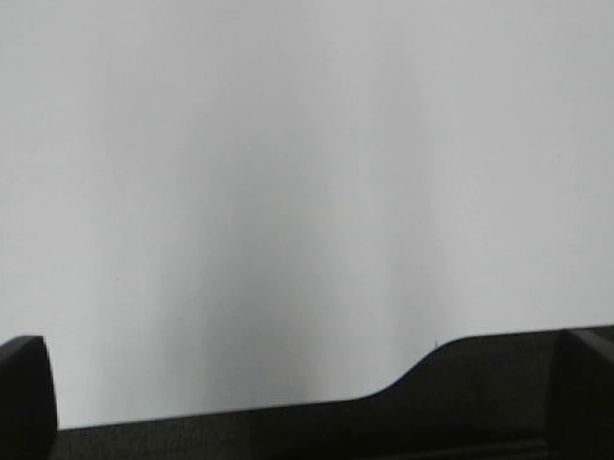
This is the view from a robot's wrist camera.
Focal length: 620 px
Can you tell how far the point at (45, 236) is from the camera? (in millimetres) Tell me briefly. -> It's 291 mm away.
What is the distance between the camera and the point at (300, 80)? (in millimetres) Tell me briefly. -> Close to 317 mm.
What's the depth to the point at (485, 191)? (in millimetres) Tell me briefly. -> I'd say 321 mm.
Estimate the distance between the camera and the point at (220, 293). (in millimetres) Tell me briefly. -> Depth: 297 mm.
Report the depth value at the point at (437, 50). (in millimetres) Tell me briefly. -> It's 328 mm away.
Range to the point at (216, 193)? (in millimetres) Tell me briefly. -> Depth: 304 mm.
